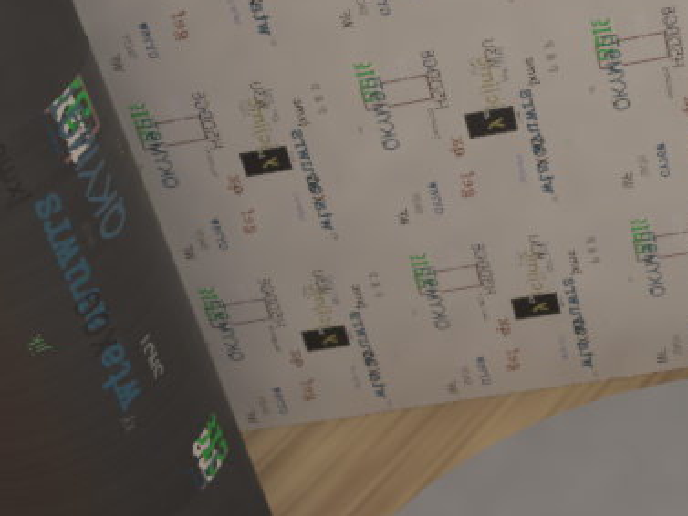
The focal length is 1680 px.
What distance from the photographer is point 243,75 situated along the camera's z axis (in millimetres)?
423

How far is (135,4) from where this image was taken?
1.357 feet

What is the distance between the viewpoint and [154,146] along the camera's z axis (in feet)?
1.44

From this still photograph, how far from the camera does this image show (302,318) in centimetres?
46.6

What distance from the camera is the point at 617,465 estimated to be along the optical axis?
42.2cm

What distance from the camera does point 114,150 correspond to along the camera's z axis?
37.8 cm

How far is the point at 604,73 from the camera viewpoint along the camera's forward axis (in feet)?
1.35
